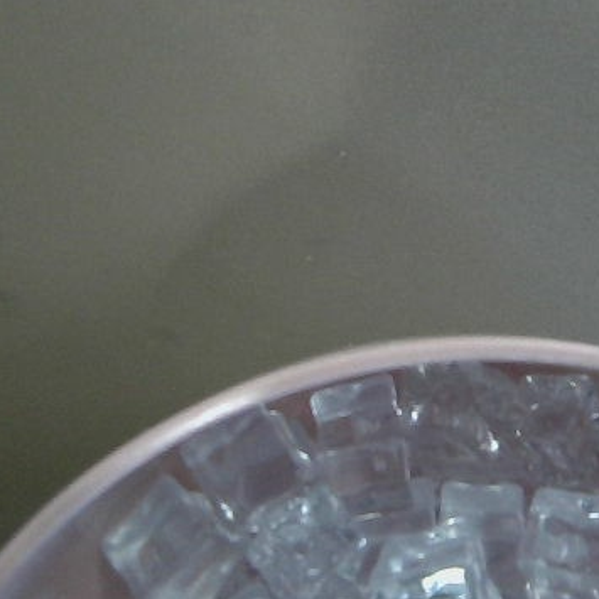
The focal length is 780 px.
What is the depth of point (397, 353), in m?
0.123
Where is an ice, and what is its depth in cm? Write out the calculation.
Pixel: (171, 550)
Edge pixels: (128, 514), (217, 595)
Apparent size = √((217 − 128)² + (595 − 514)²) = 120 px
Physical size ≈ 2.7 cm
Distance from the camera = focal length × physical size ÷ apparent size = 780 × 2.7 ÷ 120 = 17.6 cm
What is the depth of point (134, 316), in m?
0.218
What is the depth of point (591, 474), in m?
0.179
